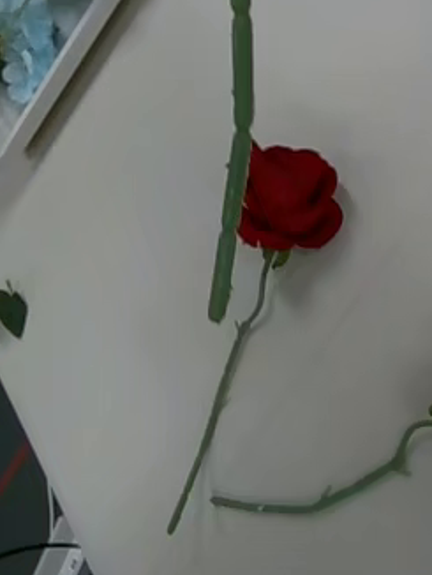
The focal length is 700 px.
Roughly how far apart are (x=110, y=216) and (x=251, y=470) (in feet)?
1.07

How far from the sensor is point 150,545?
567 millimetres

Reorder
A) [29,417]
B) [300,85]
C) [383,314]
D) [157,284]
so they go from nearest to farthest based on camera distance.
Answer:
1. [383,314]
2. [300,85]
3. [157,284]
4. [29,417]

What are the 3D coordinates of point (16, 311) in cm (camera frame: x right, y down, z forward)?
(-22.2, 2.7, 79.4)

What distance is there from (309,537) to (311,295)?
0.17m

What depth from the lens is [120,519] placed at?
0.60 metres

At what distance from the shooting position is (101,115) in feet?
2.60

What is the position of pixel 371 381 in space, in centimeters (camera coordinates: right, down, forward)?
(10.6, 6.4, 46.6)

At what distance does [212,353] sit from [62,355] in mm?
213

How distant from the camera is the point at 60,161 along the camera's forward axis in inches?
32.52

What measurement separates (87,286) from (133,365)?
12.4cm

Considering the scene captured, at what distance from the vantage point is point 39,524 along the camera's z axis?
1.90 metres

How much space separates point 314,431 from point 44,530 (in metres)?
1.59

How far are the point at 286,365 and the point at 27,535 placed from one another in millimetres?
1637

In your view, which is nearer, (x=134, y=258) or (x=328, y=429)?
(x=328, y=429)

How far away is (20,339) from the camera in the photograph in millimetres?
782

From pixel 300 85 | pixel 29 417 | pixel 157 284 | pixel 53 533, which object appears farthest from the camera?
pixel 53 533

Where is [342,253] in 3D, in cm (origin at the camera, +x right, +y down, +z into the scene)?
(9.4, -2.6, 51.0)

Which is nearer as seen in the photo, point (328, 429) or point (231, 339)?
point (328, 429)

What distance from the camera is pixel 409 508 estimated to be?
42.3 centimetres

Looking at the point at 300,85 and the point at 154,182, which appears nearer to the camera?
the point at 300,85

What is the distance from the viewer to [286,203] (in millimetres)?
490

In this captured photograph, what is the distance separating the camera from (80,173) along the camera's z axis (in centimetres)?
78.9
